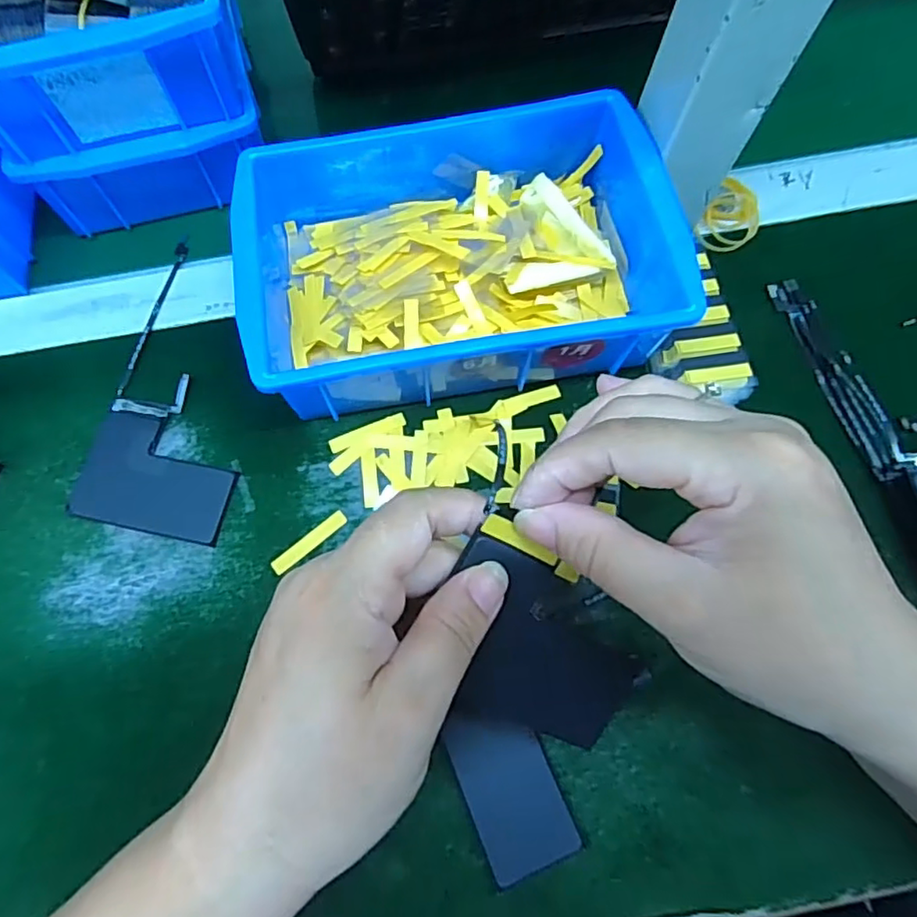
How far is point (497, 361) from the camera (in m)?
0.28
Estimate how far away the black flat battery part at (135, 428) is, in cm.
32.2
